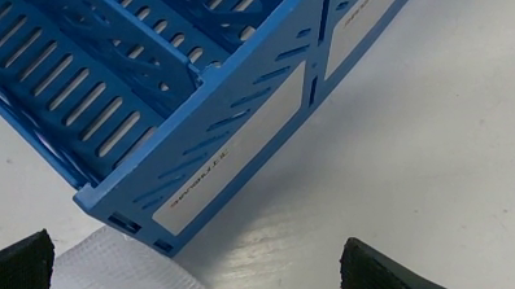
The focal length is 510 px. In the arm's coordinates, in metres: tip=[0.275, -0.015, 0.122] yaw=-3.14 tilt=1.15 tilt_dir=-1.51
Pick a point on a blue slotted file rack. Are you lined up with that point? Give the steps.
Blue slotted file rack: at (191, 26)
Where the gripper would land if lowered straight down: (232, 279)
Offset right in the picture: about -0.024 m
Offset up in the picture: about 0.142 m
Picture right, in the arm's axes = (cos(yaw), sin(yaw)) = (cos(-3.14), sin(-3.14)) = (-1.000, -0.002)
Picture up, in the arm's axes = (-sin(yaw), cos(yaw)) = (0.002, -1.000)
Move = offset right * picture right + offset up * picture up = -0.024 * (-1.000, -0.002) + 0.142 * (0.002, -1.000) = (0.024, -0.142) m
Target = tip + move = (0.275, -0.015) + (0.024, -0.142) = (0.299, -0.157) m
Distance to move = sqrt(0.024^2 + (-0.142)^2) = 0.144 m
Lined up (within 0.02 m)? 0.144 >= 0.02, so no
